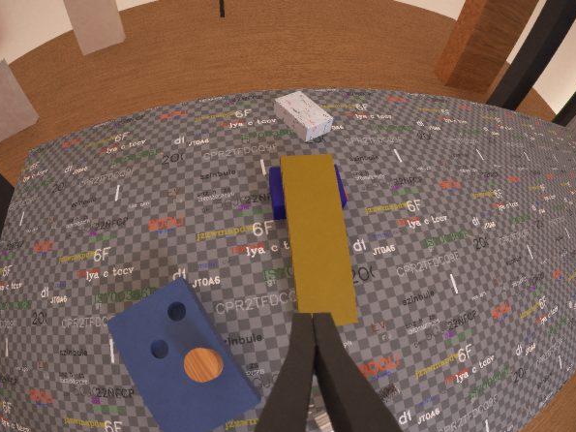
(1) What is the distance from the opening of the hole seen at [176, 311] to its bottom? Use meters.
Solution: approx. 0.012 metres
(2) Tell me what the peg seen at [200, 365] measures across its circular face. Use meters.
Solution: approx. 0.027 metres
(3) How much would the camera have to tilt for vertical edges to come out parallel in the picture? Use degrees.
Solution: approx. 60°
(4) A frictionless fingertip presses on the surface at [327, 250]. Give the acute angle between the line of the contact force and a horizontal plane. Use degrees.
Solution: approx. 76°
